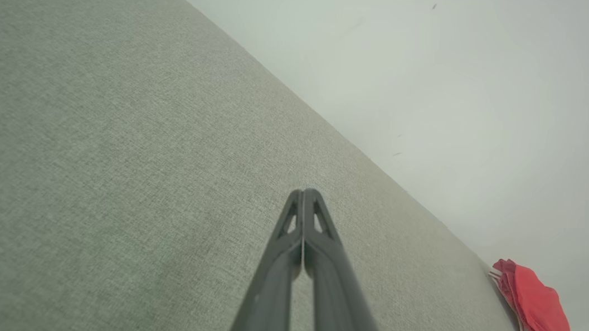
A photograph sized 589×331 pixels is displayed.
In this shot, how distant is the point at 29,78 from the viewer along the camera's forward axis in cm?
16.7

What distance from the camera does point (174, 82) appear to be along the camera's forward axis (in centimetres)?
24.7

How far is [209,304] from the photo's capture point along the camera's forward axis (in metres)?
0.149

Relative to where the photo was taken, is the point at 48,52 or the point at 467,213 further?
the point at 467,213

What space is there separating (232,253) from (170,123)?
0.111 m

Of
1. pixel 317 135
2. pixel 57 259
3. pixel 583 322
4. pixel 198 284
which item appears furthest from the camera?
pixel 583 322

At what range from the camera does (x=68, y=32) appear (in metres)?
0.212

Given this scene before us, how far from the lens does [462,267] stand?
0.414 m

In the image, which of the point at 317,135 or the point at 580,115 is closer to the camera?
the point at 317,135

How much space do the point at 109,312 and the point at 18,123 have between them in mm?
116

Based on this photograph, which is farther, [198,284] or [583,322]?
[583,322]

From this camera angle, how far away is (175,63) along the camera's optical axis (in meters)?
0.267

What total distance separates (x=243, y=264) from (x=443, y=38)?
564mm

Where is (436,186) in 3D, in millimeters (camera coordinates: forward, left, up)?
(672, -362, -55)

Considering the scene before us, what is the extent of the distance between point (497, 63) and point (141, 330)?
683mm

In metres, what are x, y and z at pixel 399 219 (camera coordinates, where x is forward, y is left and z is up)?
(0.364, -0.146, -0.075)

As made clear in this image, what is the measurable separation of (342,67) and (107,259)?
1.792ft

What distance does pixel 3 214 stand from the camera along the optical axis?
0.118m

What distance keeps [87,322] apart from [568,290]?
121.9 cm

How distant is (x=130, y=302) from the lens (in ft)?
0.420

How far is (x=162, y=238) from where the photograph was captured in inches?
6.15

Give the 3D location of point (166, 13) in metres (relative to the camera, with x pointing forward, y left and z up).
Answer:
(0.335, 0.152, 0.182)

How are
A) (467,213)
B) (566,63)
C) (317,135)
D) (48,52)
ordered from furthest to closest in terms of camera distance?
(467,213), (566,63), (317,135), (48,52)
